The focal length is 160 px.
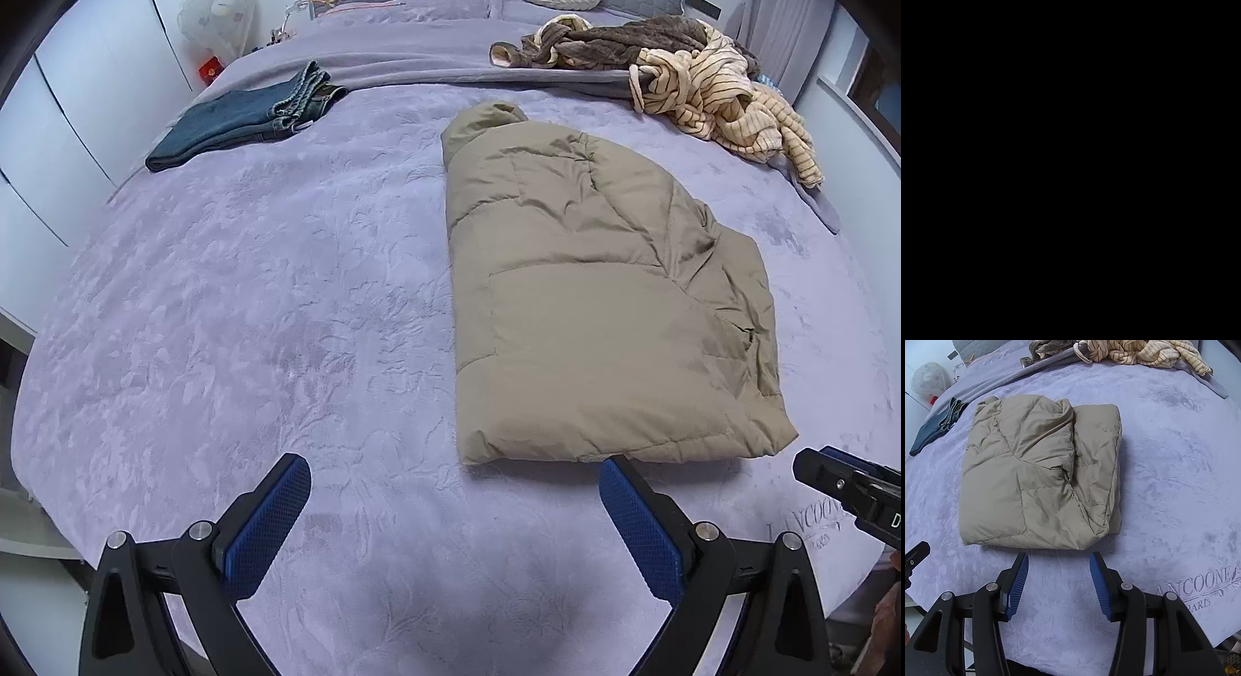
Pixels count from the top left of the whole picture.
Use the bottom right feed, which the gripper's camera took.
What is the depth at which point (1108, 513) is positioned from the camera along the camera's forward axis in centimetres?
17.7

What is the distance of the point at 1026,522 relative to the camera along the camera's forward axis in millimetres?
174

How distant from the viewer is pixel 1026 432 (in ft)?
0.681

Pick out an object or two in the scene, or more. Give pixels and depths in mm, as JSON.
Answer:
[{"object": "tan puffer jacket", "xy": [1036, 479], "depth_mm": 188}]

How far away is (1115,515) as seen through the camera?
0.225m

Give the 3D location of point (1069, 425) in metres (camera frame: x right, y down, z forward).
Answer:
(-0.002, -0.127, 0.220)

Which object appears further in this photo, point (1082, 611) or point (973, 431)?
point (973, 431)

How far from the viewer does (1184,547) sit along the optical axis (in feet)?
0.673

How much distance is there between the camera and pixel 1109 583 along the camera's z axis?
0.258 ft

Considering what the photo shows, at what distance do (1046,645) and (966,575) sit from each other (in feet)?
0.752

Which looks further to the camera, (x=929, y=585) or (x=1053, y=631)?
(x=929, y=585)

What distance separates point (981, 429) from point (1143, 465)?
0.314 meters

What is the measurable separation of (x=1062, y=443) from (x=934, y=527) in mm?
437

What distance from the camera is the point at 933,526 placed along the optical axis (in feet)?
1.104

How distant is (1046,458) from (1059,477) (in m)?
0.032

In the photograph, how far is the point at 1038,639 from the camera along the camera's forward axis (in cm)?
19.3

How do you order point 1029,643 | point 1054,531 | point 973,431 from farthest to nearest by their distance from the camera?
point 973,431
point 1029,643
point 1054,531

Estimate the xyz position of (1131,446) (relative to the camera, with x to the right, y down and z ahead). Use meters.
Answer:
(0.116, -0.120, 0.280)
